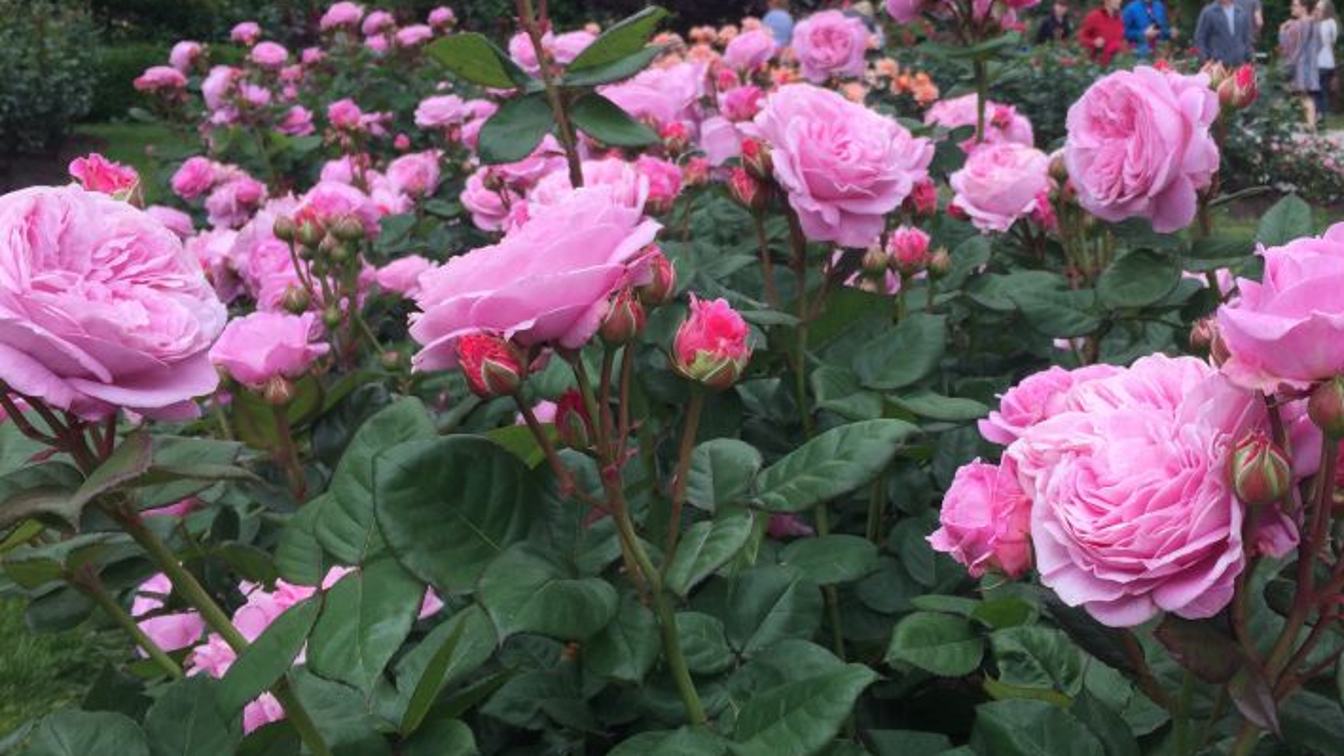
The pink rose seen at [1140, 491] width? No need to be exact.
~10 centimeters
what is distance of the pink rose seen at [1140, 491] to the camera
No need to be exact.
~69 centimeters
